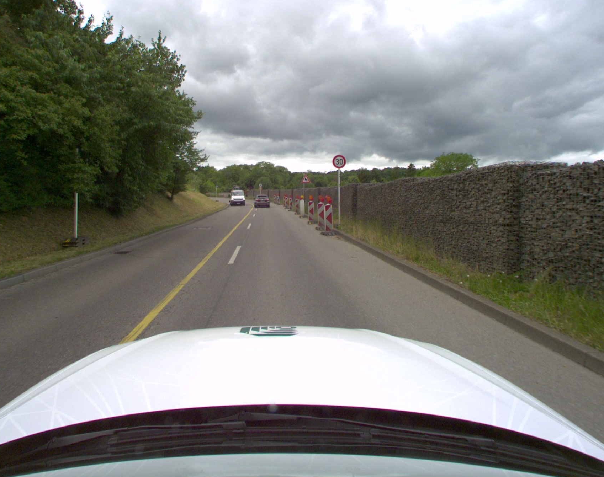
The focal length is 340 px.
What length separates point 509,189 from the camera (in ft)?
20.0

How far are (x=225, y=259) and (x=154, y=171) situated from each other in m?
10.9

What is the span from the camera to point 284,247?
34.7 ft

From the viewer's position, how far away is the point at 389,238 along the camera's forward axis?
10522 millimetres

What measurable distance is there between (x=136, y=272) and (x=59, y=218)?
20.8 ft

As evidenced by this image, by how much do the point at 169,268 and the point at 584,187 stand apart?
722 cm

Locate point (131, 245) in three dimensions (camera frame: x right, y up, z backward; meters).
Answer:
(-5.80, -0.23, -11.19)

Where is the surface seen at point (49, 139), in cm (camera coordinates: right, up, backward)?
(-709, 271, -868)

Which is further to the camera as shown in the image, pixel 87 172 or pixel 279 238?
pixel 279 238

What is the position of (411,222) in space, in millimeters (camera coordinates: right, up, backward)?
(2866, 470, -9719)

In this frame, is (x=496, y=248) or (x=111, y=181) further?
(x=111, y=181)

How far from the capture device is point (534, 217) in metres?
5.80

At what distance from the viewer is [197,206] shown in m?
33.4

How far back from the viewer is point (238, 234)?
1445cm

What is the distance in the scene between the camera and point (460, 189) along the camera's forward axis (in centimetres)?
740

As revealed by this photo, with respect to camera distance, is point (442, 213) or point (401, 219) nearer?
point (442, 213)

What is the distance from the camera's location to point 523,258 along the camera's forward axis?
6061 millimetres

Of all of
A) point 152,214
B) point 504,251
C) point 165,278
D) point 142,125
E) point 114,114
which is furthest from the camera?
point 152,214

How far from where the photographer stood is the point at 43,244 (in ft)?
29.3

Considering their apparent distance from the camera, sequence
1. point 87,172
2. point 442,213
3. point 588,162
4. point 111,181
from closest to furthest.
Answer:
1. point 588,162
2. point 442,213
3. point 87,172
4. point 111,181

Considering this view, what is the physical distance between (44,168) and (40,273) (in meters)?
5.15

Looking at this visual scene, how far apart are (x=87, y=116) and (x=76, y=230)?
136 inches

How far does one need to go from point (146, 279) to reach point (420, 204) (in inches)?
266
